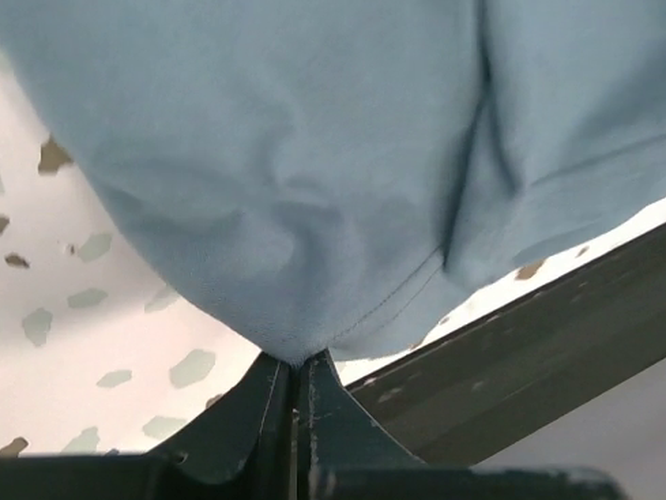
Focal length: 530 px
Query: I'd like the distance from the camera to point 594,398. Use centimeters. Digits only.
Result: 32.4
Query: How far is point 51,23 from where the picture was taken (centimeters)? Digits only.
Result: 12.1
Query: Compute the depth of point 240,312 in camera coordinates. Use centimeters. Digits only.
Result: 15.4
